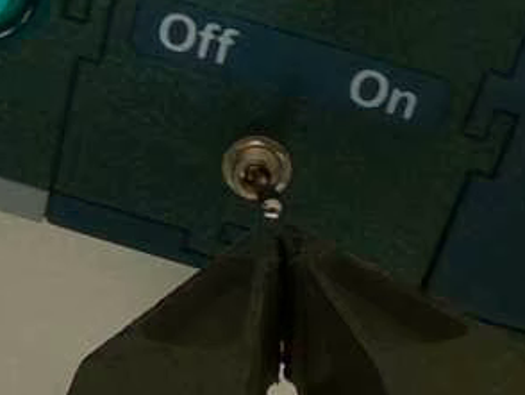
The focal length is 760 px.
The tiny silver metal toggle at (261, 170) is roughly 0.7 in across.
In camera coordinates, the tiny silver metal toggle at (261, 170) has a depth of 7.4 in.
